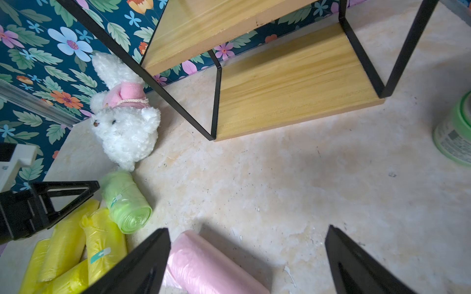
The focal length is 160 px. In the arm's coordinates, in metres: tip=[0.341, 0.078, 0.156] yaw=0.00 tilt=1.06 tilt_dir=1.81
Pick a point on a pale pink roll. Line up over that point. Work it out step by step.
Pale pink roll: at (204, 264)
Where the gripper would land: (293, 245)
Gap right in the image ≈ -0.100 m
Gap up in the image ≈ -0.019 m
Image right, in the arm's axes = (cos(yaw), sin(yaw)) = (cos(0.00), sin(0.00)) = (1.000, 0.000)
Image up, in the arm's axes = (-sin(yaw), cos(yaw)) = (0.000, 1.000)
Move = gap right × image right + gap up × image up = -0.100 × (1.000, 0.000) + (-0.019) × (0.000, 1.000) = (-0.100, -0.019) m
Goal = tip + move = (0.341, 0.078) + (-0.100, -0.019) = (0.241, 0.059) m
Distance to move = √((-0.100)² + (-0.019)²) = 0.102 m
Already lined up (within 0.02 m)? 0.102 ≥ 0.02, so no
